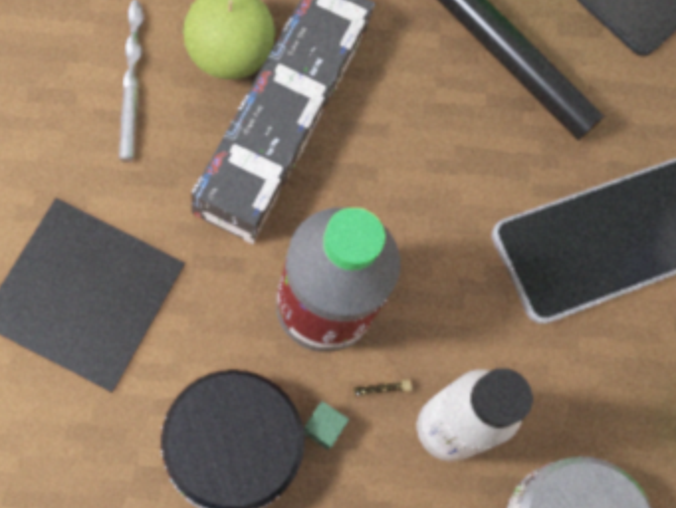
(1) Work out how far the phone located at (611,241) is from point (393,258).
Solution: Around 7.8 inches.
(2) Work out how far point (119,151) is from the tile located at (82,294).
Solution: Around 3.9 inches.
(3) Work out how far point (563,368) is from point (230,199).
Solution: Around 9.6 inches.
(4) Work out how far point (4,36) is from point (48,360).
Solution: Around 9.1 inches.
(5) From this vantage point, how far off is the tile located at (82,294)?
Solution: Estimated at 23.8 inches.
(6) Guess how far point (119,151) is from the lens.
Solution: I'd say 24.9 inches.
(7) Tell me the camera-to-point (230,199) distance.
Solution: Estimated at 23.7 inches.
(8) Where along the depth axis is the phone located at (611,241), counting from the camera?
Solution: Around 26.0 inches.
